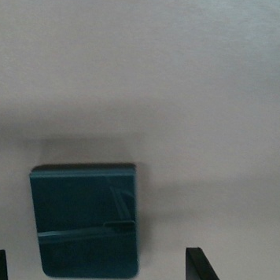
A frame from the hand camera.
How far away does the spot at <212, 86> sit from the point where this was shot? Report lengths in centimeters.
In this image, the depth of the spot at <212, 86> is roughly 19.7 cm.

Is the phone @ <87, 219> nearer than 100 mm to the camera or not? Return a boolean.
False

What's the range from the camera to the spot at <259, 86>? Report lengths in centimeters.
The distance between the lens and the spot at <259, 86> is 19.7 cm.

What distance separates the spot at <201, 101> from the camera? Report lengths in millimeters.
The spot at <201, 101> appears at a camera distance of 200 mm.

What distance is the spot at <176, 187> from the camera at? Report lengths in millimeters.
Seen from the camera, the spot at <176, 187> lies at a depth of 214 mm.

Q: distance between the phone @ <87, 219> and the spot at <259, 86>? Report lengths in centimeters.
The phone @ <87, 219> and the spot at <259, 86> are 14.1 cm apart.

